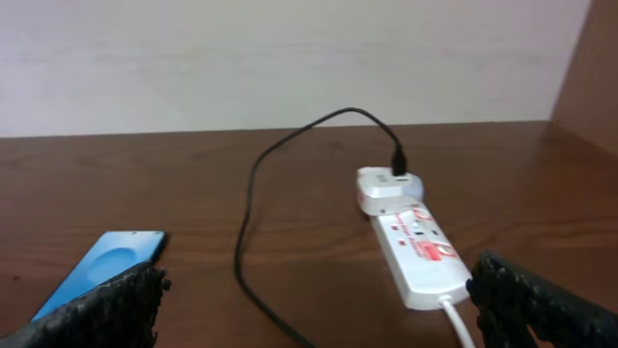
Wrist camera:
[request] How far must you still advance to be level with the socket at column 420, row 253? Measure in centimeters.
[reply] 16.6
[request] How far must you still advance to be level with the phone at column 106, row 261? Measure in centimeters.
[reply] 17.9
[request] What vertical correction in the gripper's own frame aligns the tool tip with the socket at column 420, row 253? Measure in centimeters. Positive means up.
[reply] -12.1
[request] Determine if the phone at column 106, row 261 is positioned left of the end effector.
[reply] Yes
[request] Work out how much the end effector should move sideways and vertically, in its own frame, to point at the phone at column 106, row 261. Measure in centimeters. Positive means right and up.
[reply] (-20.6, -14.4)
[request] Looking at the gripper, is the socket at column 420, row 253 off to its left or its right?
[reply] right
